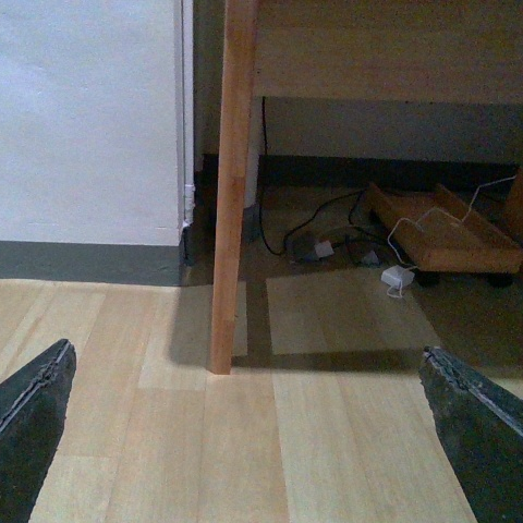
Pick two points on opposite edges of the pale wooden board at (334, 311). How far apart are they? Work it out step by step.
True size ≈ 35.5 cm
Edge pixels: (269, 313), (419, 309)
Apparent size = √((419 − 269)² + (313 − 309)²) = 150 px
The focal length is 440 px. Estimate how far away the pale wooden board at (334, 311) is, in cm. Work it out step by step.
Distance from the camera = focal length × true size ÷ apparent size = 440 × 35.5 ÷ 150 = 104.1 cm
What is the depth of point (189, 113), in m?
0.897
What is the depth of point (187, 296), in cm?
103.1
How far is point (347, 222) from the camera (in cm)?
135.8
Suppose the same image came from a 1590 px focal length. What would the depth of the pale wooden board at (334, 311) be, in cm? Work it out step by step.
Distance from the camera = focal length × true size ÷ apparent size = 1590 × 35.5 ÷ 150 = 376.3 cm
